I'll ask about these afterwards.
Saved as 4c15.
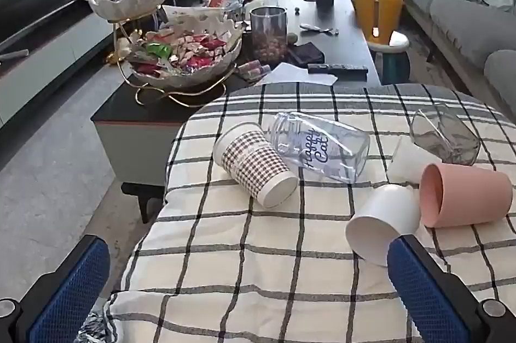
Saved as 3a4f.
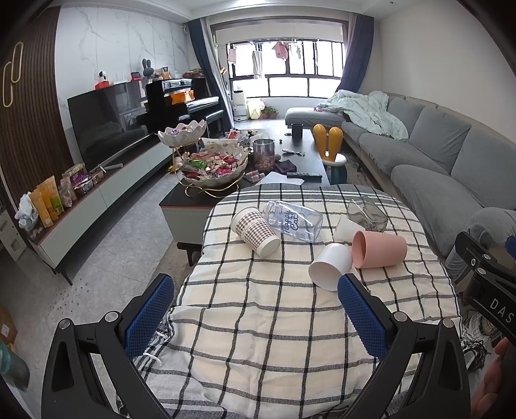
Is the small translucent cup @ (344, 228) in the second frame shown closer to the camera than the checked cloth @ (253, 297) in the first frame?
Nope
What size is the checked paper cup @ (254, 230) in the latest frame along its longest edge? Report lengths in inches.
4.2
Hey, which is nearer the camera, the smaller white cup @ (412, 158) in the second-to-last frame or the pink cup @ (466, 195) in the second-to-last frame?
pink cup
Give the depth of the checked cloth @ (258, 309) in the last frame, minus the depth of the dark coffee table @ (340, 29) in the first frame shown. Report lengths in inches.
-31.6
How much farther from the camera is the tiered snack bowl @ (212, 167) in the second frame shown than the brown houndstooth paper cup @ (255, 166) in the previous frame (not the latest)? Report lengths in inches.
15.0
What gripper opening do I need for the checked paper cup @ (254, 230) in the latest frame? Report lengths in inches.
2.2
